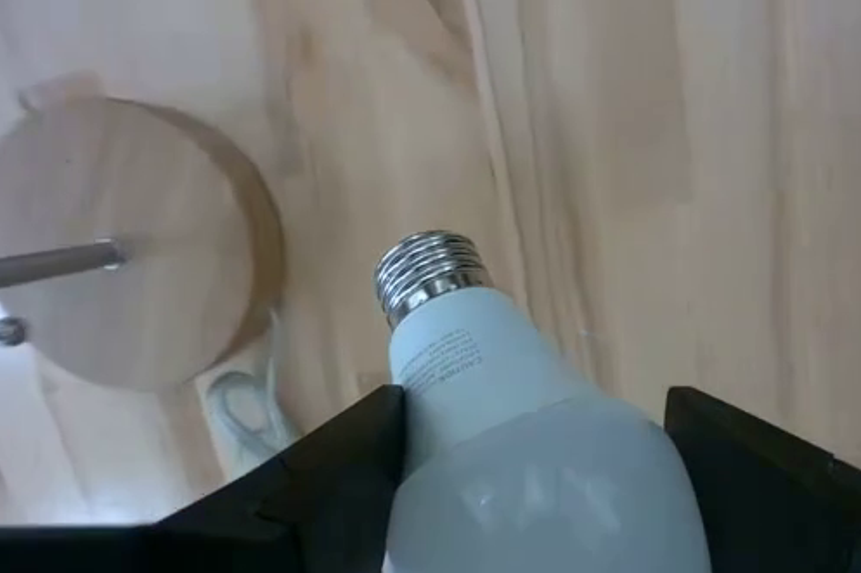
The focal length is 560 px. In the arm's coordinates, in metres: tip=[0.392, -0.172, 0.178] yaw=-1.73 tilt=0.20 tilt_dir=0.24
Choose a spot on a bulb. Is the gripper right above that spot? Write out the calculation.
Bulb: pixel (544, 521)
Where the gripper would land: (538, 410)
Offset right in the picture ≈ 0.000 m
Offset up in the picture ≈ -0.008 m
Picture right, in the arm's axes = (cos(yaw), sin(yaw)) = (cos(-1.73), sin(-1.73)) = (-0.159, -0.987)
Picture up, in the arm's axes = (-sin(yaw), cos(yaw)) = (0.987, -0.159)
Move = offset right · picture right + offset up · picture up = 0.000 · (-0.159, -0.987) + (-0.008) · (0.987, -0.159) = (-0.008, 0.001) m
Goal = tip + move = (0.392, -0.172) + (-0.008, 0.001) = (0.384, -0.171) m
Length of the move = √((-0.008)² + 0.001²) = 0.008 m
Lined up (within 0.02 m)? 0.008 < 0.02, so yes
